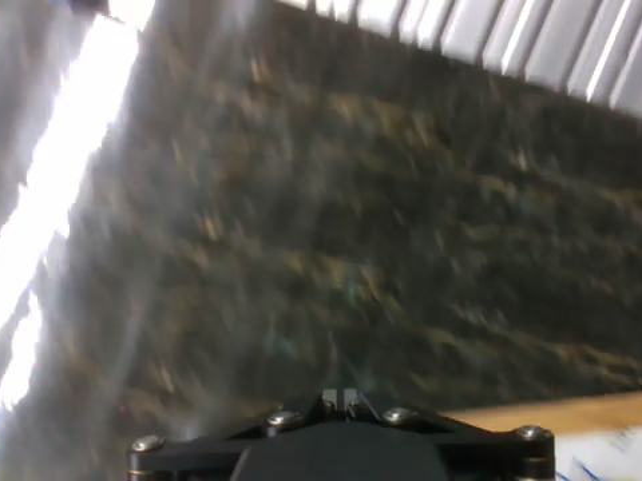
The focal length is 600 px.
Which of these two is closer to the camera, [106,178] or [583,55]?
[583,55]

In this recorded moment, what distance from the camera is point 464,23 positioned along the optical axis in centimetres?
53.5

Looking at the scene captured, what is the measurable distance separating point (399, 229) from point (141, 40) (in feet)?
0.96

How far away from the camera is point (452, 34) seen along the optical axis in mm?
537

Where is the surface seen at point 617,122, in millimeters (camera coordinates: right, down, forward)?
(265, -106, 529)

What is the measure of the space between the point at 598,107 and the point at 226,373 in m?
0.42

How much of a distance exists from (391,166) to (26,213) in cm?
34.7

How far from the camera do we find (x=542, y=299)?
0.55 m

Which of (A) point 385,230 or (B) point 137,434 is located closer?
(A) point 385,230

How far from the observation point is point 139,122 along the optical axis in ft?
1.87

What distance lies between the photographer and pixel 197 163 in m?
0.57

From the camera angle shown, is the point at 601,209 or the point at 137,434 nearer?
the point at 601,209

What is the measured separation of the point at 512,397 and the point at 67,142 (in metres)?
0.48

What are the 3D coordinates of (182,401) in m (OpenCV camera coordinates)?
(-0.132, 0.154, 0.588)

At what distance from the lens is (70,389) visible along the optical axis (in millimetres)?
598

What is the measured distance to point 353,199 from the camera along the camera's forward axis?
55.7cm

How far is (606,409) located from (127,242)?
466mm

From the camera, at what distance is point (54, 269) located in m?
0.59

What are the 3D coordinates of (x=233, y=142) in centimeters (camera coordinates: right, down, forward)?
(-8.1, -9.1, 56.3)

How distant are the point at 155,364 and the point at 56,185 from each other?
19.3cm

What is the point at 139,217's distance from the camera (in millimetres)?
578
